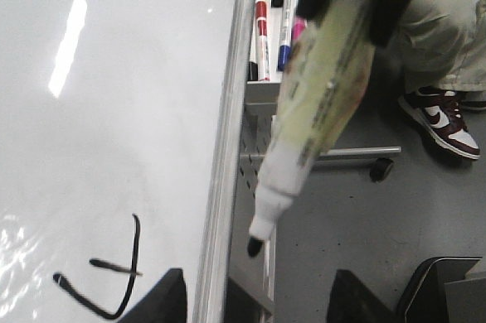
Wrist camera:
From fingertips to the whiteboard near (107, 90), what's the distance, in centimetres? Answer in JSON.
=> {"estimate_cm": 19}
